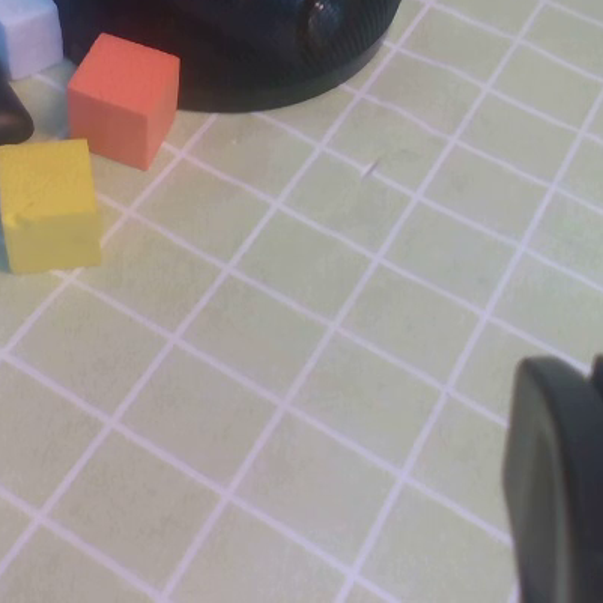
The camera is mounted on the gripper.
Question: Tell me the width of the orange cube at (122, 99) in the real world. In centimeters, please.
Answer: 5 cm or so.

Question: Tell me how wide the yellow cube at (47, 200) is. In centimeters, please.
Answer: 3 cm

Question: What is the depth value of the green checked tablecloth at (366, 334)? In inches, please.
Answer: Estimated at 14 in.

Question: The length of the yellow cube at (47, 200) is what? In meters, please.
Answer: Somewhere around 0.05 m.

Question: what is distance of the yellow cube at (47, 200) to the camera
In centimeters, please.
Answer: Roughly 34 cm.

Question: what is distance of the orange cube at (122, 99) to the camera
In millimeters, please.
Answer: It's roughly 373 mm from the lens.

